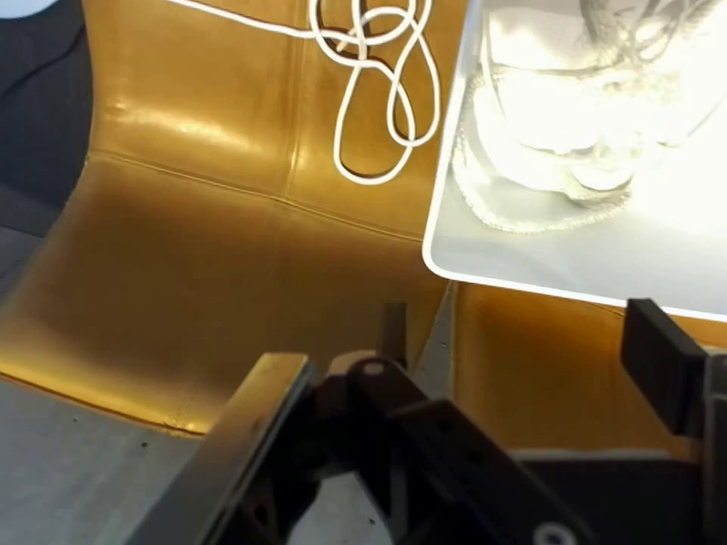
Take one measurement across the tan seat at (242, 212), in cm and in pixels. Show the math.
True span ≈ 37.4 cm
Endpoints: (173, 432), (297, 40)
Span in the image = √((297 - 173)² + (432 - 40)²) = 411 px
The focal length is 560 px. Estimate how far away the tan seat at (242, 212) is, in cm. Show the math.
Distance from the camera = focal length × true span / span in the image = 560 × 37.4 / 411 = 51.0 cm
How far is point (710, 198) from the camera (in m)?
0.570
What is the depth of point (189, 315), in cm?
51.5
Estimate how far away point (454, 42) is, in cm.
50.6
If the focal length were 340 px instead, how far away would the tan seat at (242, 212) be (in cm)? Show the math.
Distance from the camera = focal length × true span / span in the image = 340 × 37.4 / 411 = 30.9 cm
